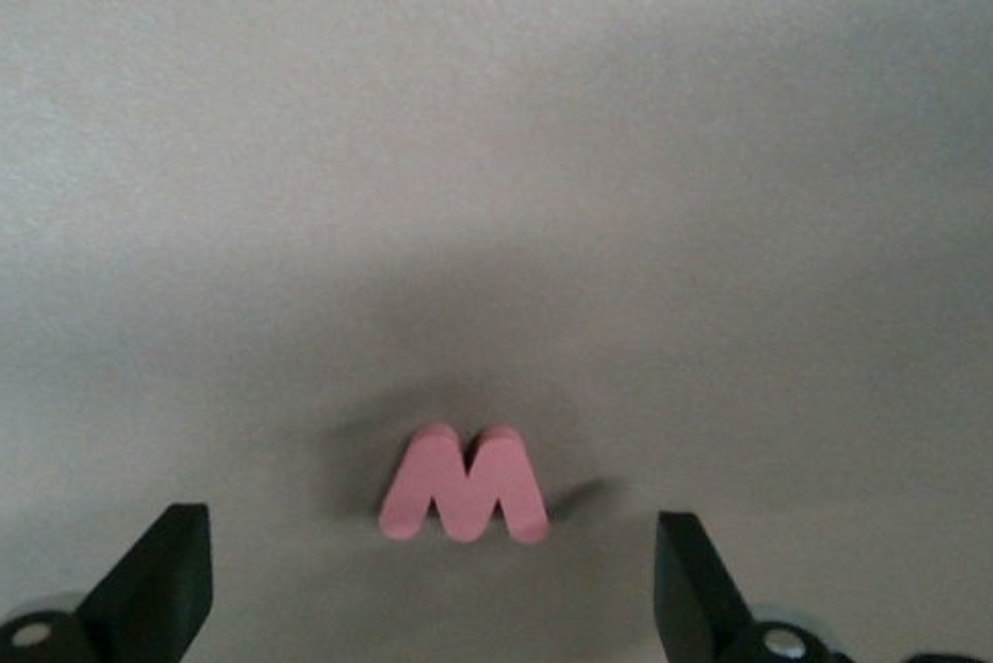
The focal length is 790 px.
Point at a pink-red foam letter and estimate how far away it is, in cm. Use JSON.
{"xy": [429, 474], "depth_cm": 16.6}
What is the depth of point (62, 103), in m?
0.159
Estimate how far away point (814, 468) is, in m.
0.174
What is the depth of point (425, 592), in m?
0.179
